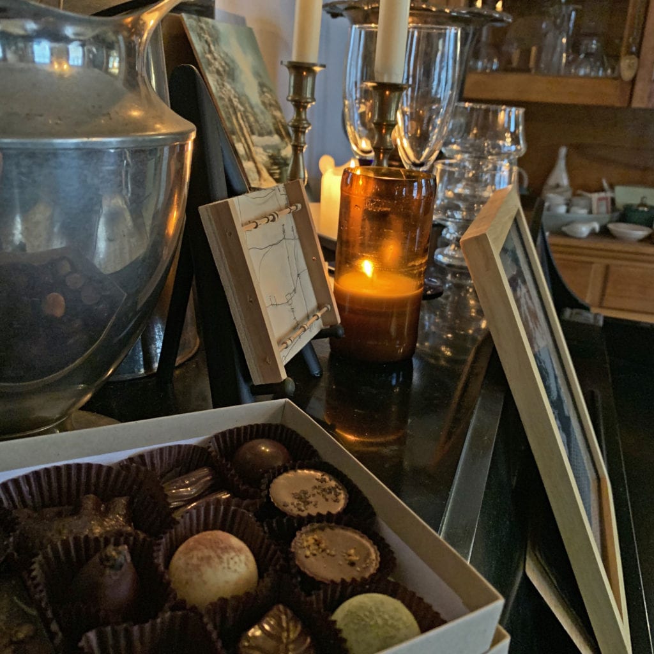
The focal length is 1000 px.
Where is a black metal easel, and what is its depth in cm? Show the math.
Pixel: (201, 264)
Edge pixels: (188, 65), (230, 403)
Apparent size = √((230 - 188)² + (403 - 65)²) = 341 px
True size ≈ 21.4 cm
Depth = focal length · true size / apparent size = 1000 · 21.4 / 341 = 62.8 cm
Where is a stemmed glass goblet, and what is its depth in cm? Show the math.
Pixel: (428, 92)
Edge pixels: (416, 168), (438, 26)
Apparent size = √((438 - 416)² + (168 - 26)²) = 144 px
True size ≈ 14.8 cm
Depth = focal length · true size / apparent size = 1000 · 14.8 / 144 = 102.8 cm
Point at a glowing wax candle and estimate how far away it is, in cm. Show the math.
Pixel: (382, 260)
Edge pixels: (374, 360), (387, 168)
Apparent size = √((387 - 374)² + (360 - 168)²) = 192 px
True size ≈ 14.3 cm
Depth = focal length · true size / apparent size = 1000 · 14.3 / 192 = 74.5 cm
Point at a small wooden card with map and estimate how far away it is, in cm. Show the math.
Pixel: (270, 275)
Edge pixels: (256, 191), (286, 375)
Apparent size = √((286 - 256)² + (375 - 191)²) = 186 px
True size ≈ 12.1 cm
Depth = focal length · true size / apparent size = 1000 · 12.1 / 186 = 65.1 cm
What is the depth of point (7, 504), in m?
0.496
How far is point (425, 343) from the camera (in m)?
0.817
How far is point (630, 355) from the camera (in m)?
1.170
